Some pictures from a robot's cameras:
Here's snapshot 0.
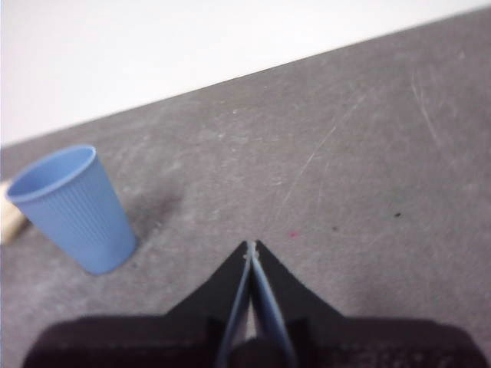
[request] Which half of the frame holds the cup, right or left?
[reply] left
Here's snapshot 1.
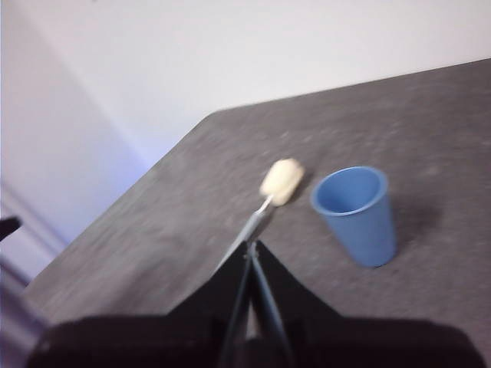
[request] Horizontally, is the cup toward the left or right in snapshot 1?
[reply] right
